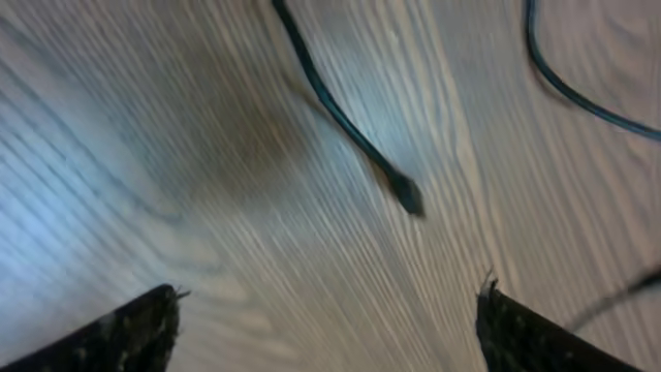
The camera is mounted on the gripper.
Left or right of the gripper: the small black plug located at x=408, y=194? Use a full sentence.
With respect to the fingers, the small black plug located at x=408, y=194 is located on the right.
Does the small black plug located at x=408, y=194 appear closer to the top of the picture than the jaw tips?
Yes.
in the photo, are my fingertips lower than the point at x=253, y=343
No.
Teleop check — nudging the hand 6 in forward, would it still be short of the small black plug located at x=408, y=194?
no
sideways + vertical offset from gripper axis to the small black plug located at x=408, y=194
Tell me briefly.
Move 1.8 in right and 0.8 in down.
